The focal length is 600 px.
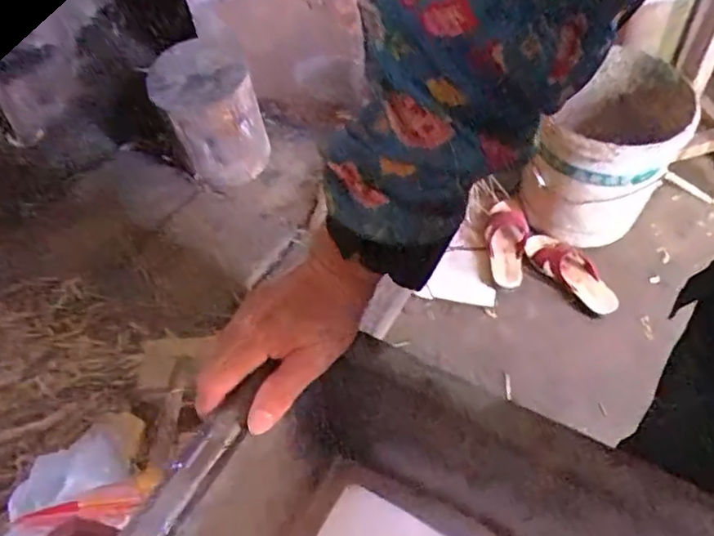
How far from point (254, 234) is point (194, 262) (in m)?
0.147

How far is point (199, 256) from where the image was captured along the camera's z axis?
132.3cm

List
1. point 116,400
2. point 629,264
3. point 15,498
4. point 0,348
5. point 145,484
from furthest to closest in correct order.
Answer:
1. point 629,264
2. point 0,348
3. point 116,400
4. point 15,498
5. point 145,484

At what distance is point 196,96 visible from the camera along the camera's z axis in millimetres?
1247

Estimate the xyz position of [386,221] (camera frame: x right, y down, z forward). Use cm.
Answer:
(1.7, -2.7, 35.9)

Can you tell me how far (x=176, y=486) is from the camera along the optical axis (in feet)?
1.169

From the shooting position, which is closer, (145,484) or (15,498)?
(145,484)

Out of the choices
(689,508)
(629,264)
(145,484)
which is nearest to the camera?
(689,508)

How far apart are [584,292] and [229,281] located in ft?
2.555

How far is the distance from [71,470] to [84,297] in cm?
52.9

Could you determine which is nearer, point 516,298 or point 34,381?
point 34,381

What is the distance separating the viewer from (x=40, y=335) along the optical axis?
4.119 feet

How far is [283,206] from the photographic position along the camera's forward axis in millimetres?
1407

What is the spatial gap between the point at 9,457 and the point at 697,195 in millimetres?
1509

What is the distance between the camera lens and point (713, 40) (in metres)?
1.165

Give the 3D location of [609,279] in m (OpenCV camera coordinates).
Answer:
(0.547, 0.026, 1.313)

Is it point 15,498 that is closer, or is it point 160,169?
point 15,498

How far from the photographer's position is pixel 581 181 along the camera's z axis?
1235mm

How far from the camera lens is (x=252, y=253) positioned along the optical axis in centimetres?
136.3

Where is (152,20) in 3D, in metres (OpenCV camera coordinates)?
(-0.499, -0.603, 1.475)

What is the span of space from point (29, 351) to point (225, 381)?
972mm

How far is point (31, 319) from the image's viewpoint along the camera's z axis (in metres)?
1.266

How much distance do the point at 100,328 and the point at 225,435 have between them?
3.214 feet
